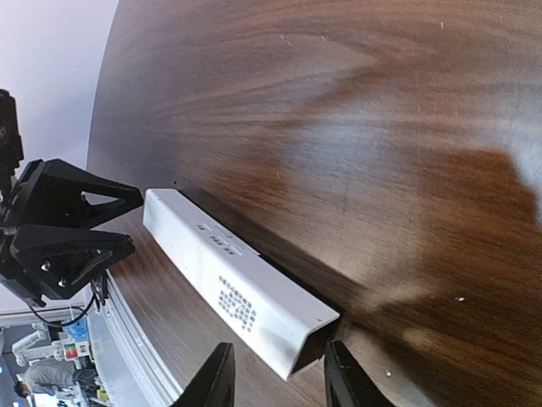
| range to pixel (287,54) | 12.7 cm |
| camera range to pixel (281,397) | 13.3 cm |
| Euclidean distance pixel (466,203) to pixel (287,54) | 10.3 cm |
| pixel (121,201) depth | 19.5 cm |
| pixel (466,203) depth from viewpoint | 7.6 cm |
| pixel (341,99) distance from viewpoint | 10.8 cm |
| depth of pixel (163,171) | 22.4 cm |
| pixel (87,240) observed depth | 14.6 cm |
